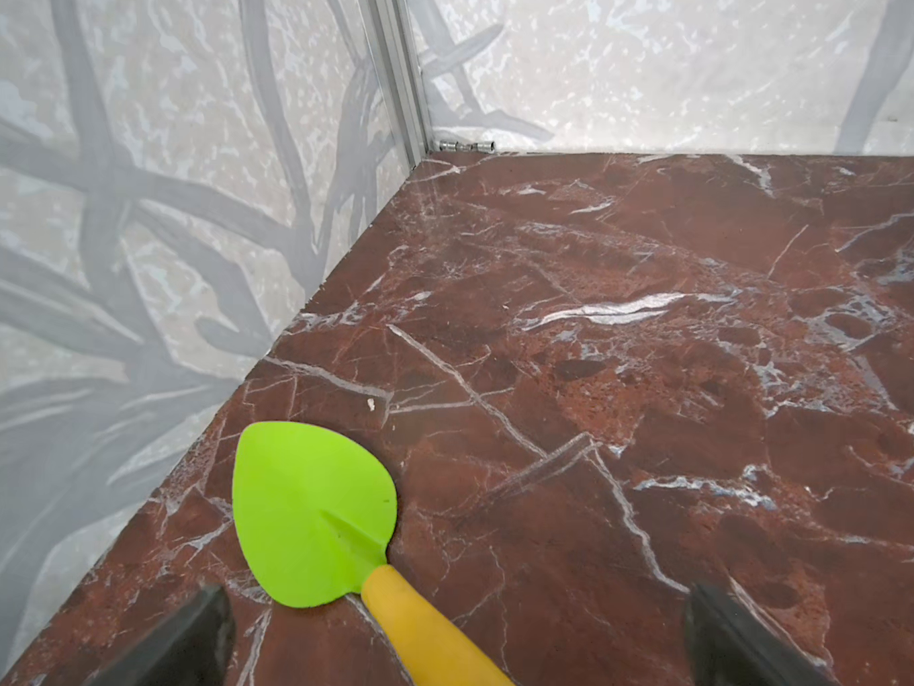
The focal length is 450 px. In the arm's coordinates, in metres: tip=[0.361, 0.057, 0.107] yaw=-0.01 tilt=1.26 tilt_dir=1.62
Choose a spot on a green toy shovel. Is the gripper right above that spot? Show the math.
Green toy shovel: at (313, 515)
Going straight down, the gripper lands at: (493, 681)
Offset right in the picture ≈ -0.089 m
Offset up in the picture ≈ 0.073 m
Picture right, in the arm's axes = (cos(yaw), sin(yaw)) = (cos(-0.01), sin(-0.01)) = (1.000, -0.010)
Picture up, in the arm's axes = (-sin(yaw), cos(yaw)) = (0.010, 1.000)
Move = offset right × picture right + offset up × picture up = -0.089 × (1.000, -0.010) + 0.073 × (0.010, 1.000) = (-0.088, 0.074) m
Target = tip + move = (0.361, 0.057) + (-0.088, 0.074) = (0.273, 0.131) m
Distance to move = √((-0.088)² + 0.074²) = 0.115 m
Lined up (within 0.02 m)? 0.115 ≥ 0.02, so no
